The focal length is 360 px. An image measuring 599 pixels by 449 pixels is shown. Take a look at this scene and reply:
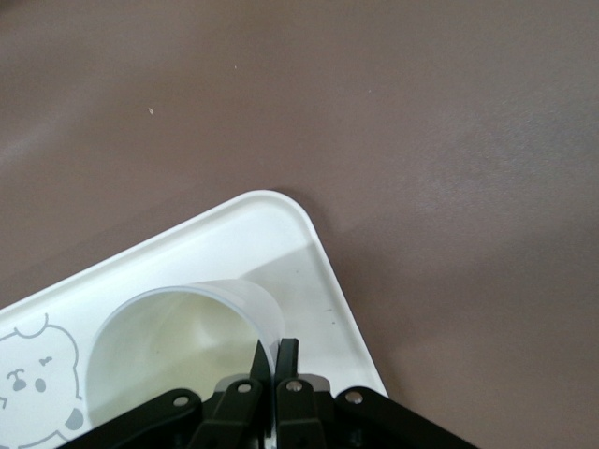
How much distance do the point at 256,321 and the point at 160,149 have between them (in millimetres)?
157

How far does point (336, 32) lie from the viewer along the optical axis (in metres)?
0.23

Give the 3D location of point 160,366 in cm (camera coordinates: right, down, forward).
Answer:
(-6.9, 6.8, 17.5)

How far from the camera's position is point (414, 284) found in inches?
8.52

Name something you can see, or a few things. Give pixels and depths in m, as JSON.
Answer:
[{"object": "cup", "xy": [169, 351], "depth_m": 0.184}]

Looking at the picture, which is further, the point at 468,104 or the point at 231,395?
the point at 468,104

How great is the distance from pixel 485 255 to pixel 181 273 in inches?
7.38

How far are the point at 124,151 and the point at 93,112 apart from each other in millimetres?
37

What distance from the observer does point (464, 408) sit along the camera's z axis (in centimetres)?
21.0

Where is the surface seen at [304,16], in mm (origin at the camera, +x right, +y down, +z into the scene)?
(2, -134, 229)

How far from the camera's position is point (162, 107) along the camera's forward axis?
242 millimetres

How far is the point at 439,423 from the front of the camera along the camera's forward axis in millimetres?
213

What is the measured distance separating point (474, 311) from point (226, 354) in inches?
5.77

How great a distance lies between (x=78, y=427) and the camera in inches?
9.63

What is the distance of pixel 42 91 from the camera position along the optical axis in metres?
0.26

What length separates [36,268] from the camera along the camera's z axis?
0.25 meters

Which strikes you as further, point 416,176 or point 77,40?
point 77,40

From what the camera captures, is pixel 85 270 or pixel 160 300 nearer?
pixel 160 300
